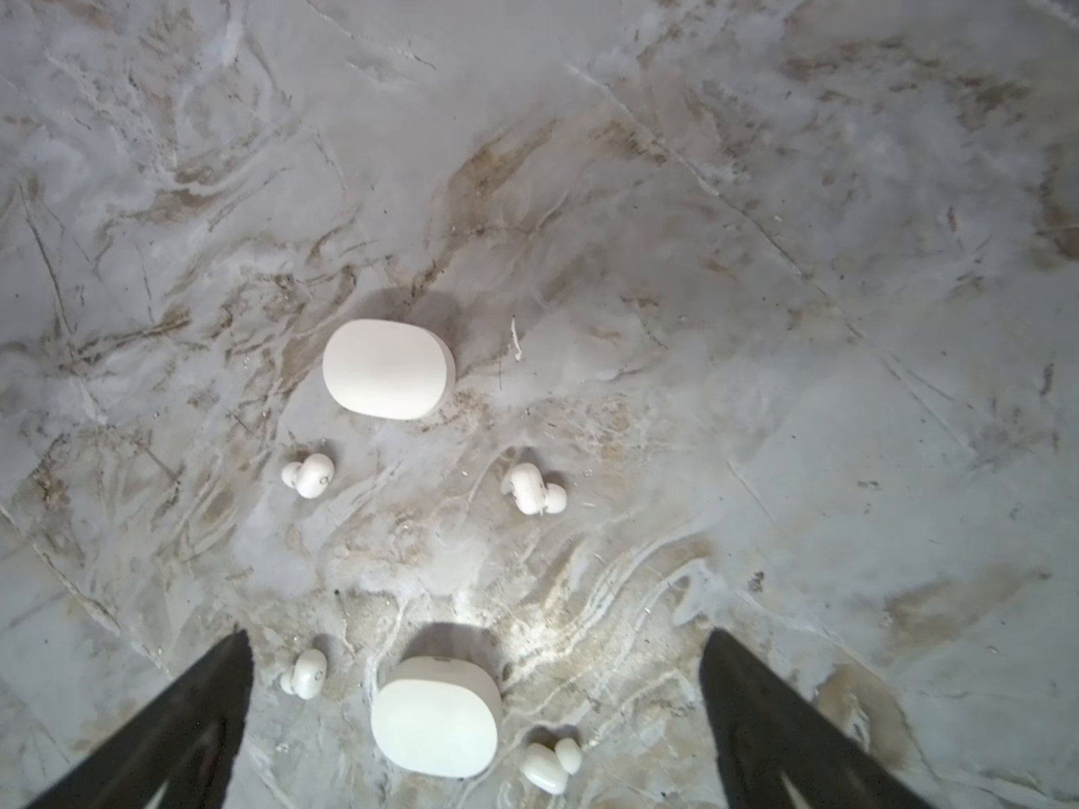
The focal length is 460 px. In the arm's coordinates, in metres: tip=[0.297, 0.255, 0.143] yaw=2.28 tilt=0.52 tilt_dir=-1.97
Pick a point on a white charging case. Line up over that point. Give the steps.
White charging case: pixel (435, 714)
Going straight down, the gripper lands at: (535, 513)
Gap right in the picture ~ -0.043 m
Gap up in the picture ~ -0.083 m
Picture right, in the arm's axes = (cos(yaw), sin(yaw)) = (cos(2.28), sin(2.28)) = (-0.651, 0.759)
Picture up, in the arm's axes = (-sin(yaw), cos(yaw)) = (-0.759, -0.651)
Move = gap right * picture right + gap up * picture up = -0.043 * (-0.651, 0.759) + (-0.083) * (-0.759, -0.651) = (0.091, 0.021) m
Target = tip + move = (0.297, 0.255) + (0.091, 0.021) = (0.388, 0.276) m
Distance to move = sqrt(0.091**2 + 0.021**2) = 0.093 m
Already lined up (within 0.02 m)? 0.093 >= 0.02, so no
